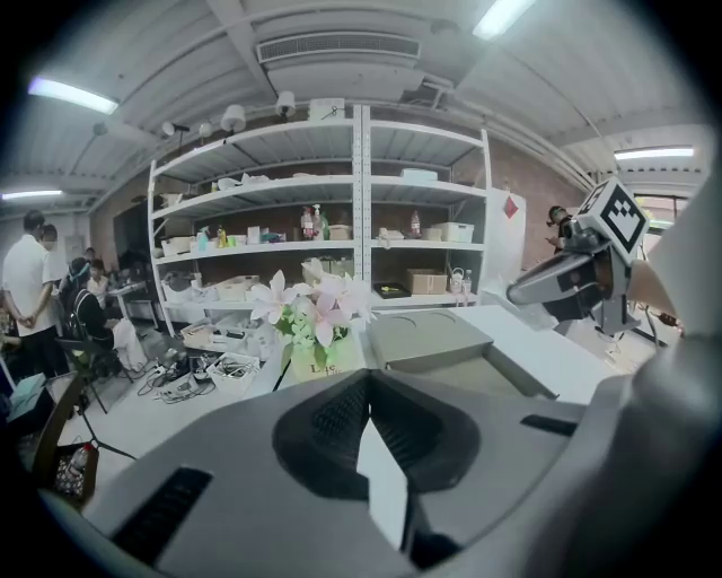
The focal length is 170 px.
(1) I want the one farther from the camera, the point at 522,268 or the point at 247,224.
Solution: The point at 247,224 is farther.
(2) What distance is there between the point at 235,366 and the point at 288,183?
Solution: ~137.5 centimeters
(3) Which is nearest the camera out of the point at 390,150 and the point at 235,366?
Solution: Looks like the point at 235,366.
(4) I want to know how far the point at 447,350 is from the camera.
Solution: The point at 447,350 sits about 27.8 centimeters away.
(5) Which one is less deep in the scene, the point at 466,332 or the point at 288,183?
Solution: Pretty sure it's the point at 466,332.
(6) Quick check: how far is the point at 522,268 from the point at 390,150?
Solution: 168.2 centimeters
